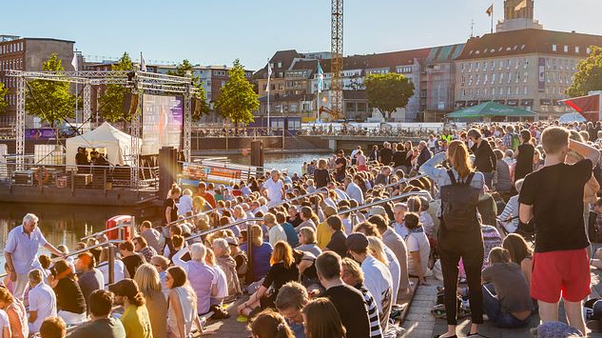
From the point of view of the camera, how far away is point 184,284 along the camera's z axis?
331 inches

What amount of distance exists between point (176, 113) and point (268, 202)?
18.6 meters

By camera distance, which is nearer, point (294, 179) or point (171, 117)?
point (294, 179)

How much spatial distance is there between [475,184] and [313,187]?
11.5 m

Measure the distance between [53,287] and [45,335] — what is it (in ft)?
13.5

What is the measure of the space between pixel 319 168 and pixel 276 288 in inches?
531

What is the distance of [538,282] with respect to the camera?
579 cm

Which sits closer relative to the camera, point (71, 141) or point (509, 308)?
point (509, 308)

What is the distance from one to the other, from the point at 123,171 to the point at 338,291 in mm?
30240

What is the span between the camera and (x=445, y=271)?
6.79 meters

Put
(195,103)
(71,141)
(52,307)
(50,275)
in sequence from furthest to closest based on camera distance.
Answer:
(195,103) > (71,141) > (50,275) > (52,307)

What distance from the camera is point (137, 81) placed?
103 feet

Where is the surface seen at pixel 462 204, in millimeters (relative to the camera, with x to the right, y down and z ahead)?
(1427, 311, 6457)

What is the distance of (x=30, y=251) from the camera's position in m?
12.1

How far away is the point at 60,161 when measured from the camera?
38.9 m

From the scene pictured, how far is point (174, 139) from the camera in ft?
119

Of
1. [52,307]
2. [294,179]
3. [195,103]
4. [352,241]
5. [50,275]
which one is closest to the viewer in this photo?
[352,241]

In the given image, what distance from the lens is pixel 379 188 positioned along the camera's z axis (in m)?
15.3

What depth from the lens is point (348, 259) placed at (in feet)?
20.1

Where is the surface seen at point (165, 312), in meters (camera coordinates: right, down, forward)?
(-1.49, 1.58, 8.01)

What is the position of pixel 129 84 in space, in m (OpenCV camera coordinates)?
(-7.49, -3.70, 31.69)

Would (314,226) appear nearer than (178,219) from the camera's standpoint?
Yes

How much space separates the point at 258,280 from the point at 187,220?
19.7ft
